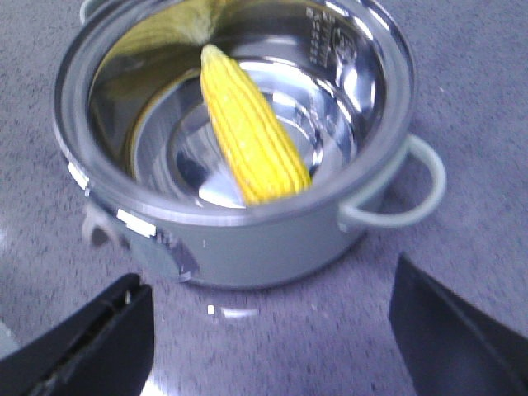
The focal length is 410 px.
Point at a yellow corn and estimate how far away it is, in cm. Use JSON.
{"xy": [268, 168], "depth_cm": 27.4}
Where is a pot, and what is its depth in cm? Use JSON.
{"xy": [331, 63], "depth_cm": 34.0}
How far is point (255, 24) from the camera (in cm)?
34.8
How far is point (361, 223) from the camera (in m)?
0.23
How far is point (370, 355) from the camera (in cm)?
30.5
